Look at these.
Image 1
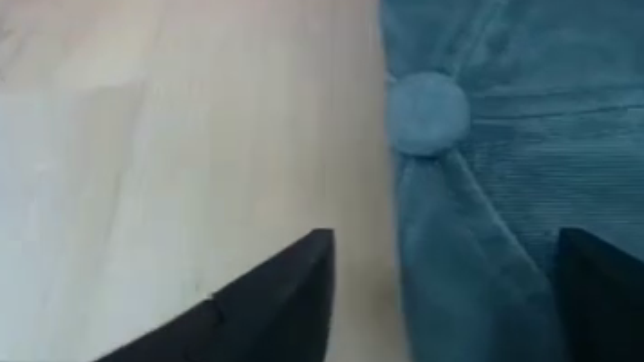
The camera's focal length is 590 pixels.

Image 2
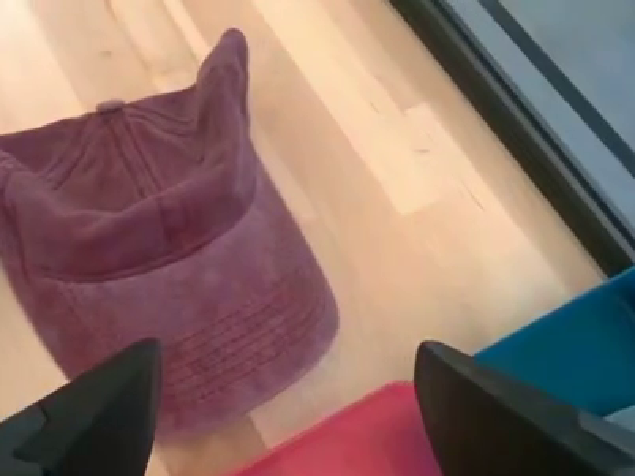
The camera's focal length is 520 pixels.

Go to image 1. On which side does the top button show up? Right
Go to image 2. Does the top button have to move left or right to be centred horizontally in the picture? Right
